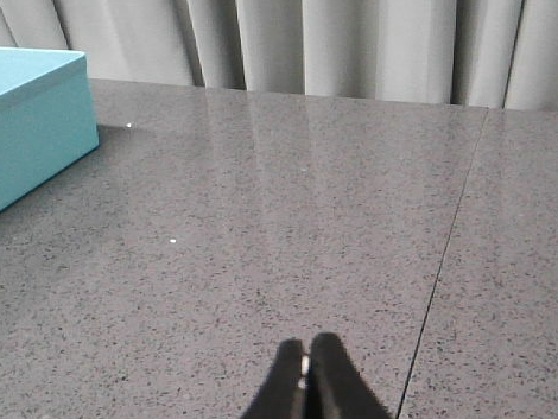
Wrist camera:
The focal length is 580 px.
<question>Please tell me the depth of point (224, 211) as seen from the camera.</question>
<answer>519mm.</answer>
<question>Give me the direct distance from point (43, 102) to point (7, 376).</question>
<answer>290mm.</answer>
<question>depth from camera for point (51, 186)</question>
<answer>588mm.</answer>
<question>Taking 400mm as the threshold, is point (325, 44) beyond it from the camera? Write 1 for yes and 0 for no.</question>
<answer>1</answer>
